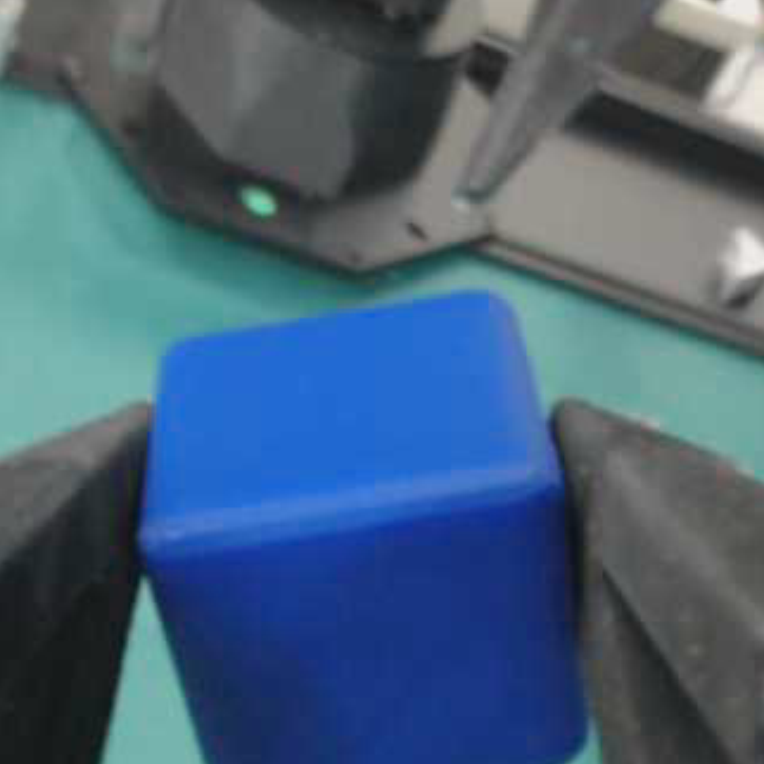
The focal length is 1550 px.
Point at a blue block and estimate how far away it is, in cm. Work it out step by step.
Location: (357, 539)
Edges: (152, 588), (564, 522)
Size in the image = √((564 - 152)² + (588 - 522)²) = 417 px
Physical size ≈ 3.7 cm
Distance from the camera = focal length × physical size / size in the image = 1550 × 3.7 / 417 = 13.8 cm
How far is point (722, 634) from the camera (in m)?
0.096
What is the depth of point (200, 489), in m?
0.138
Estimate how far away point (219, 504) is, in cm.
13.6
